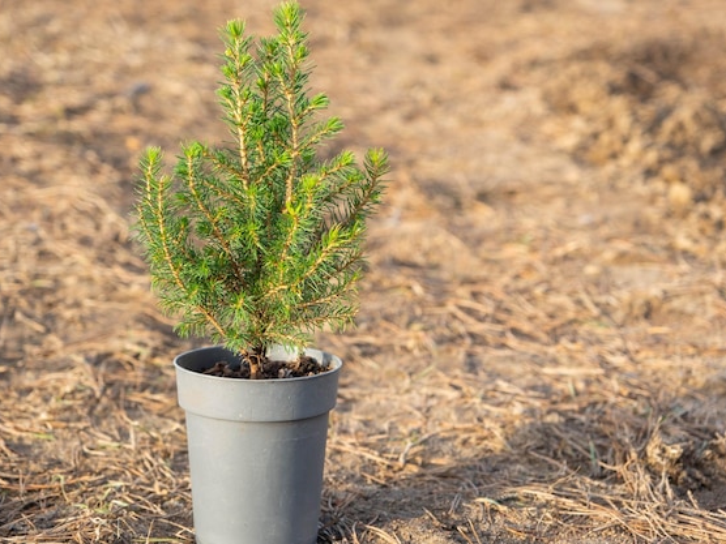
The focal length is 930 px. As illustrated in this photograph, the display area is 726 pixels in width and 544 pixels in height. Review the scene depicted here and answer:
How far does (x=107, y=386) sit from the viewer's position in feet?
14.0

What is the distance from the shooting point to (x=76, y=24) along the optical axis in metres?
8.63

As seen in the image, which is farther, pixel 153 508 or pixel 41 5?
pixel 41 5

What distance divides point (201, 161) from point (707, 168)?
517cm

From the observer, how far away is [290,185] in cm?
293

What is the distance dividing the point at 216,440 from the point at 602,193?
4591mm

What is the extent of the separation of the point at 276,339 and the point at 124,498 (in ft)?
3.21

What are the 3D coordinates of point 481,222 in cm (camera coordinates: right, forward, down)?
(81, 638, -34)

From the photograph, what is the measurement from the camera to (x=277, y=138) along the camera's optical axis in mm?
2907

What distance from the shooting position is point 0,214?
5833 millimetres

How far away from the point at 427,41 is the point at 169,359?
228 inches

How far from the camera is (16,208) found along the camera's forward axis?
5.95 meters

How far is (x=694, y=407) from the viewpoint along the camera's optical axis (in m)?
4.15

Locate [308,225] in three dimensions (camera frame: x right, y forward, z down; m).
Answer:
(-0.16, 2.79, -0.14)

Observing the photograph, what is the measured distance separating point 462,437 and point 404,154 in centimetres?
369

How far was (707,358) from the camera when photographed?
181 inches

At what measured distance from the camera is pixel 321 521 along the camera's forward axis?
3.31 m

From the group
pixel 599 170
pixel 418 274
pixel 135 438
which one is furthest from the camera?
pixel 599 170

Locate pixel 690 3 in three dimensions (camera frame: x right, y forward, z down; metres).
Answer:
(3.59, 10.21, -2.95)

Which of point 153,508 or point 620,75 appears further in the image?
point 620,75

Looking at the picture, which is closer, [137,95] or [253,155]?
[253,155]

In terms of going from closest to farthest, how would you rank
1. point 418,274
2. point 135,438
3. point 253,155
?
point 253,155 < point 135,438 < point 418,274

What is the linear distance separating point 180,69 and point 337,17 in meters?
2.15
